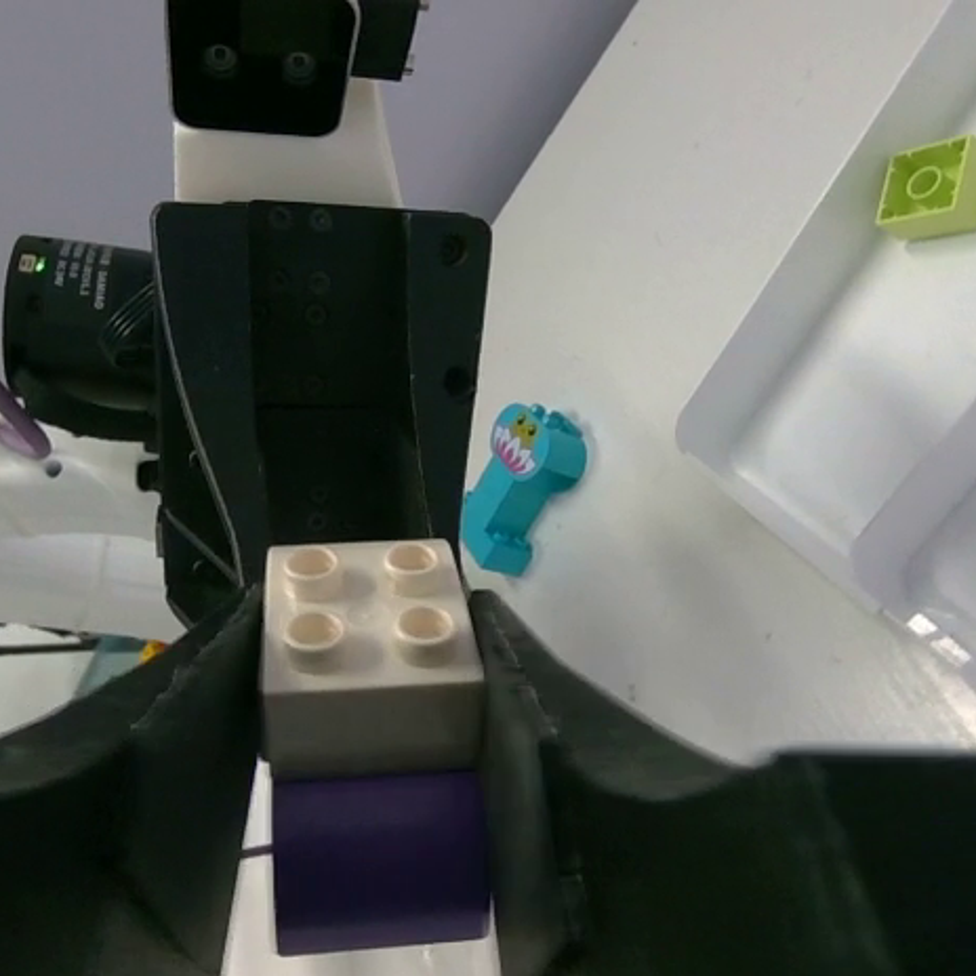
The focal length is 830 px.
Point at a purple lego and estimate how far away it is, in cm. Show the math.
Position in the image: (379, 857)
Opposite edges: (375, 778), (384, 944)
Size in the image = √((384 − 375)² + (944 − 778)²) = 166 px
Real size ≈ 2.3 cm
Distance from the camera = focal length × real size / size in the image = 830 × 2.3 / 166 = 11.5 cm
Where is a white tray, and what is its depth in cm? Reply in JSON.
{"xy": [876, 415], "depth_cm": 35.1}
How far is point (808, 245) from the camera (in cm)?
36.2
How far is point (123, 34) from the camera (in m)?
0.551
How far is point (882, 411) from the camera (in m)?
0.350
